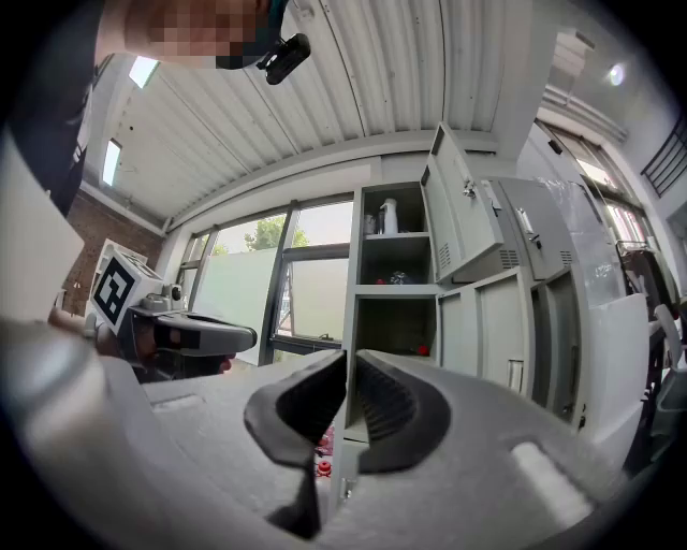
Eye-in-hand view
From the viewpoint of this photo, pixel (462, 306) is 31.9 cm away.
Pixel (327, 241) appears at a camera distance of 161.3 cm.
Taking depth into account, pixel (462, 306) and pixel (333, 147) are 171.8 cm apart.
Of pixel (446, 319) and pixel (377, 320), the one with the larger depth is pixel (377, 320).
